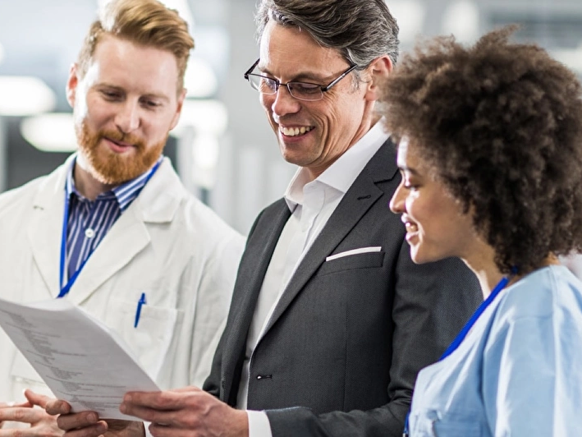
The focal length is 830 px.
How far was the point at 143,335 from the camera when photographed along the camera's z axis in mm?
2099

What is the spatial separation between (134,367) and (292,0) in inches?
31.7

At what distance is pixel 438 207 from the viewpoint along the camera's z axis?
1182mm

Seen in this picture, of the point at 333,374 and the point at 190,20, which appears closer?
the point at 333,374

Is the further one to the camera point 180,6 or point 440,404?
point 180,6

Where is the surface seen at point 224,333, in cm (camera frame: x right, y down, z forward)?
(-15, 26, 186)

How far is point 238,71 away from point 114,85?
2.20 m

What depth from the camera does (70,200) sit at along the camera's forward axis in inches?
91.5

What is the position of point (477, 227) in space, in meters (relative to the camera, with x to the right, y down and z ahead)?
(0.26, 0.01, 1.13)

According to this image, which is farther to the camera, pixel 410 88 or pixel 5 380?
pixel 5 380

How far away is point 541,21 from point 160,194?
2944 mm

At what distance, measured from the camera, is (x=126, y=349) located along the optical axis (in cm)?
131

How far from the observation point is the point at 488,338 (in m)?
1.10

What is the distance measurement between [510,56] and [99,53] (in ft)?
4.64

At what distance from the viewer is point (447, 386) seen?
1128 mm

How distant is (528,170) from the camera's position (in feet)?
3.49

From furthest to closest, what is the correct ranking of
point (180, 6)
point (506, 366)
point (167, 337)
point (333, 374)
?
point (180, 6), point (167, 337), point (333, 374), point (506, 366)

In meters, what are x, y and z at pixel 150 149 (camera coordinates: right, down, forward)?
(-0.38, -0.19, 2.25)

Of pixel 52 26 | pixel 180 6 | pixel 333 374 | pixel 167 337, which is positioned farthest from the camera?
pixel 52 26

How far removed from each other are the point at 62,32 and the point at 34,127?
263 cm

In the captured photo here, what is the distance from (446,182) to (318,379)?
56 centimetres

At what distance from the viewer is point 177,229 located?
7.38 feet

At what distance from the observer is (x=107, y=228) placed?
227cm
